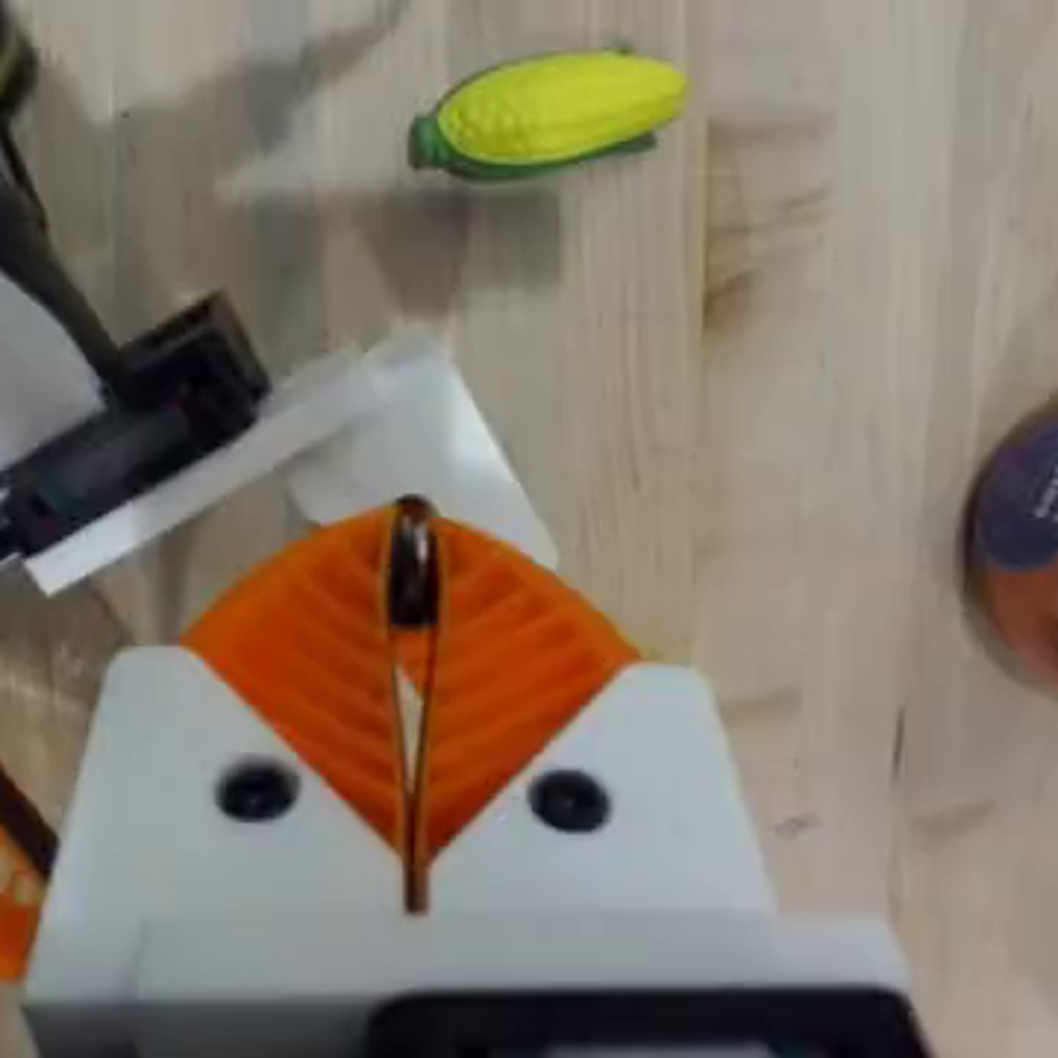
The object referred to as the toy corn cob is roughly 9.3cm long.
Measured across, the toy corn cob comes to 3.5cm.
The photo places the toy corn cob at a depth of 34.1cm.
